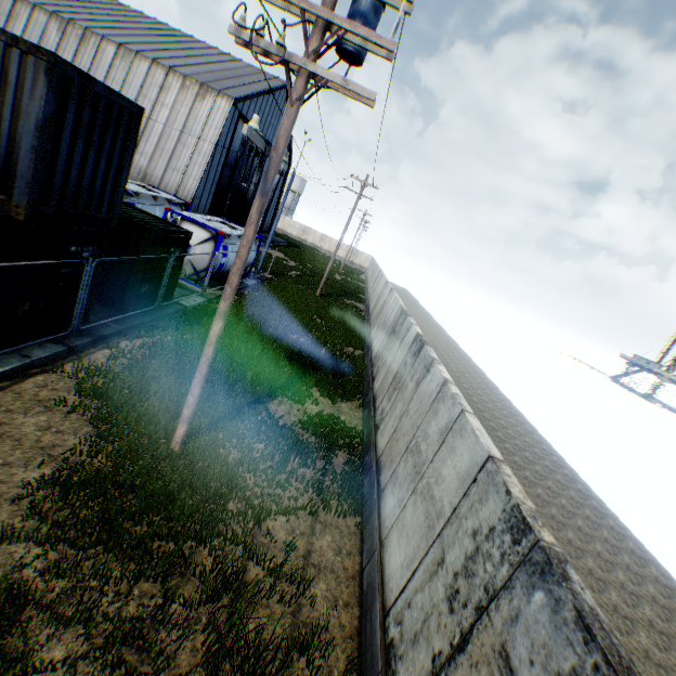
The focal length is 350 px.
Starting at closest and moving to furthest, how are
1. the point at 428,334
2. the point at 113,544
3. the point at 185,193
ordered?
the point at 113,544 < the point at 185,193 < the point at 428,334

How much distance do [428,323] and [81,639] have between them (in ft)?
136

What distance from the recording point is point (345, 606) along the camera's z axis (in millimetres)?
5836

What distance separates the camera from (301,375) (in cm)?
1248

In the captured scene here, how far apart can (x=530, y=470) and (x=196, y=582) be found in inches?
537

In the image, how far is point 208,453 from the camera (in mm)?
7508

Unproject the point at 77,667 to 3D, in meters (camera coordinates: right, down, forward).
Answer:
(-2.86, 3.61, 3.84)

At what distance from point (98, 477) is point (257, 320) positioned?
10.6m

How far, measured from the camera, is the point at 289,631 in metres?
5.14

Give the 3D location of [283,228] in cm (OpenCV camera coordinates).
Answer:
(-1175, -2370, 7441)

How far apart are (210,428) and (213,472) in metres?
1.46

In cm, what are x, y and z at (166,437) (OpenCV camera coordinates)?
(-368, 212, 746)

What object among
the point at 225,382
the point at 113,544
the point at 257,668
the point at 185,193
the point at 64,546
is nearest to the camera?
the point at 257,668

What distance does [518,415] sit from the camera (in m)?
21.3

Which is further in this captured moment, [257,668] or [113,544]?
[113,544]

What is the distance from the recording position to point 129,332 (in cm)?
1101

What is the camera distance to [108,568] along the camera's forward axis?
4690 millimetres

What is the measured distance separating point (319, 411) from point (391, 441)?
346cm

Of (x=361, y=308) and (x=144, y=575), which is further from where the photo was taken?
(x=361, y=308)

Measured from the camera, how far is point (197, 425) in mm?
8247

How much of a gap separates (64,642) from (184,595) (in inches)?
53.8

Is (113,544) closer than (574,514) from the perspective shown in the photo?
Yes

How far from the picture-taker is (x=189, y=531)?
5.71 metres
